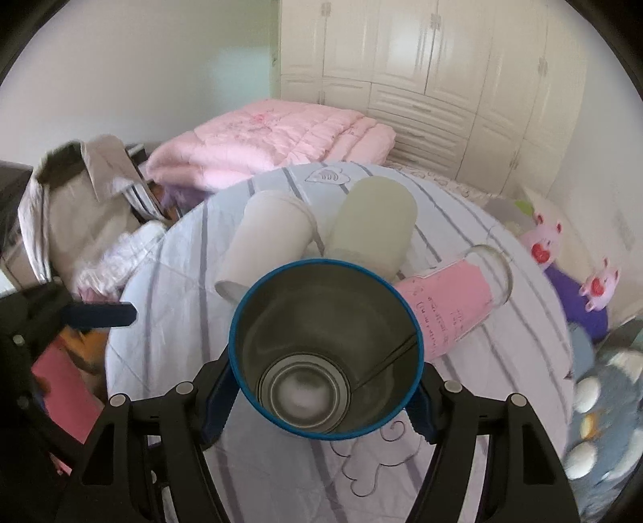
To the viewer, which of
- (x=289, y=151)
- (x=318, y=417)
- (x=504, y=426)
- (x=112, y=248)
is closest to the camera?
(x=504, y=426)

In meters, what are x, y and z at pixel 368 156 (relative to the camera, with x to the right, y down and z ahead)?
(0.225, -0.523, 0.981)

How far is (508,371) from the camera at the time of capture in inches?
6.71

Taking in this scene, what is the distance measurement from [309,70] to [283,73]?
24.2cm

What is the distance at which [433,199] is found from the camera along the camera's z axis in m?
0.339

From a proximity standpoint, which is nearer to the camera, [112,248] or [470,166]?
[112,248]

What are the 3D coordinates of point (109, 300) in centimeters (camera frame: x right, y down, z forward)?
(-56.8, 6.7, 50.3)

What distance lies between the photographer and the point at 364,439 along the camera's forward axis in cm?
14.5

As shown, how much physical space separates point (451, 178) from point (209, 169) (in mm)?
1687

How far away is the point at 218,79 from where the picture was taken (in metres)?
1.866

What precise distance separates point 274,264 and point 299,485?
0.165m

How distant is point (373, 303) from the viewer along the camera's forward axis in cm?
10.0

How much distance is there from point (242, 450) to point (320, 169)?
0.379m

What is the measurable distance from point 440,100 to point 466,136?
32.0cm

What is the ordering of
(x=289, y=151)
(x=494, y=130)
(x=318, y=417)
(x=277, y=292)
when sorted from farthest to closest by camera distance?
(x=494, y=130), (x=289, y=151), (x=318, y=417), (x=277, y=292)

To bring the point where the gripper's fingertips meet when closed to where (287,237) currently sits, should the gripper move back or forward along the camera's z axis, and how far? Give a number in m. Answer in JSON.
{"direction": "forward", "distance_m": 0.072}

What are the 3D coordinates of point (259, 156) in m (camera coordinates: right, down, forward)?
(-0.196, -0.411, 0.767)

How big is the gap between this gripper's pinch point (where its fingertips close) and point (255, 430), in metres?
0.086

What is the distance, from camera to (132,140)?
1.532m

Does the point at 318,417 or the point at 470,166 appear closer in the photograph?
the point at 318,417

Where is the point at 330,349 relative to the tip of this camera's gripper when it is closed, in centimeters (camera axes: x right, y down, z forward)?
(0.6, 0.1, -0.5)

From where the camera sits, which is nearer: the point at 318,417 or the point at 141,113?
the point at 318,417

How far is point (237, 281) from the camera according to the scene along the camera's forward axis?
17.5 cm

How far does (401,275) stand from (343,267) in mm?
163

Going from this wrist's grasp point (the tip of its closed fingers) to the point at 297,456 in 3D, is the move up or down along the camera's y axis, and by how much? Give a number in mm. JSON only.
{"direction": "down", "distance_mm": 86}

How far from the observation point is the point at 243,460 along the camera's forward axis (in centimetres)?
13.0

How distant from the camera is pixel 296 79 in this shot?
61.40 inches
